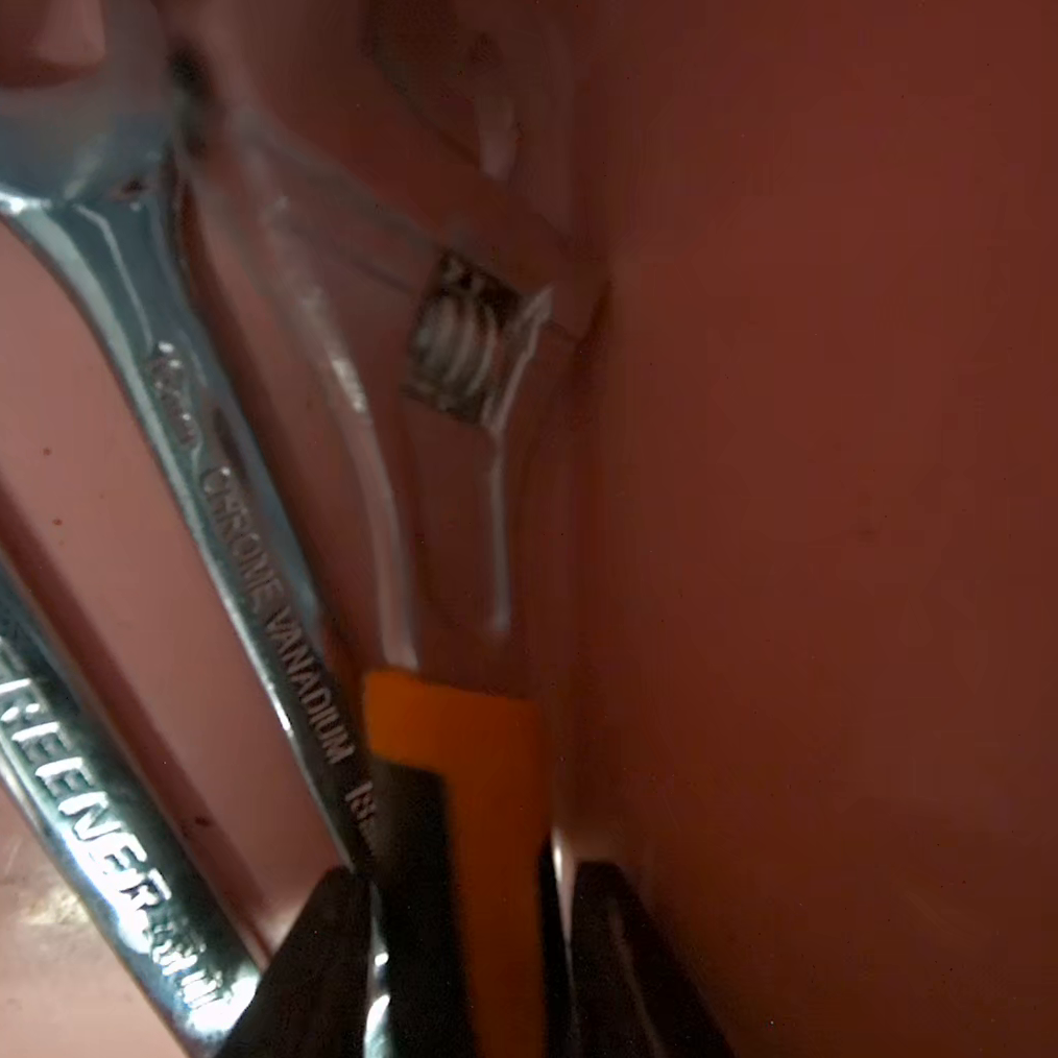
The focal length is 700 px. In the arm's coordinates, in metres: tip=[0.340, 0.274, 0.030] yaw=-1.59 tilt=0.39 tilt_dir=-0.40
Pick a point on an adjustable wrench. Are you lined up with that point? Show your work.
Adjustable wrench: at (455, 764)
Spot straight below the gripper: (465, 911)
Offset right in the picture: about -0.003 m
Offset up in the picture: about 0.026 m
Picture right, in the arm's axes = (cos(yaw), sin(yaw)) = (cos(-1.59), sin(-1.59)) = (-0.019, -1.000)
Picture up, in the arm's axes = (-sin(yaw), cos(yaw)) = (1.000, -0.019)
Move = offset right * picture right + offset up * picture up = -0.003 * (-0.019, -1.000) + 0.026 * (1.000, -0.019) = (0.026, 0.003) m
Target = tip + move = (0.340, 0.274) + (0.026, 0.003) = (0.366, 0.277) m
Length of the move = sqrt(0.026^2 + 0.003^2) = 0.026 m
Lined up (within 0.02 m)? 0.026 >= 0.02, so no
